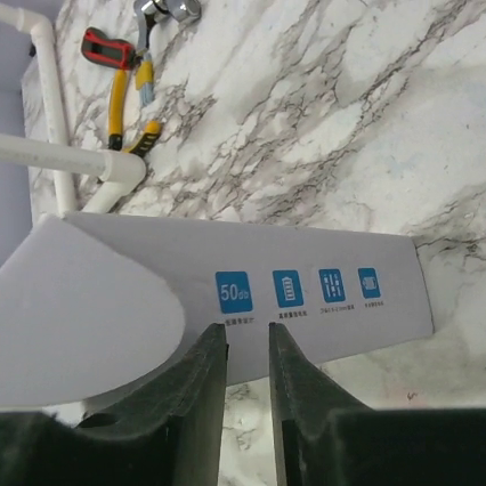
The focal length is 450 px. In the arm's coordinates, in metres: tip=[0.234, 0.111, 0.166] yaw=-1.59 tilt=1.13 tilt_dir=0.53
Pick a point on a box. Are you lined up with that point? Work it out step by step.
Box: at (296, 282)
Going straight down, the gripper lands at: (246, 333)
Offset right in the image ≈ -0.015 m, ignoring height (the point only appears right of the landing spot because of the viewpoint)
Offset up in the image ≈ 0.017 m
Image right, in the arm's axes = (cos(yaw), sin(yaw)) = (cos(-1.59), sin(-1.59)) = (-0.019, -1.000)
Image up, in the arm's axes = (-sin(yaw), cos(yaw)) = (1.000, -0.019)
Move = offset right × image right + offset up × image up = -0.015 × (-0.019, -1.000) + 0.017 × (1.000, -0.019) = (0.017, 0.015) m
New position = tip + move = (0.234, 0.111) + (0.017, 0.015) = (0.251, 0.126) m
Distance to move = √(0.017² + 0.015²) = 0.023 m
Lined up (within 0.02 m)? 0.023 ≥ 0.02, so no
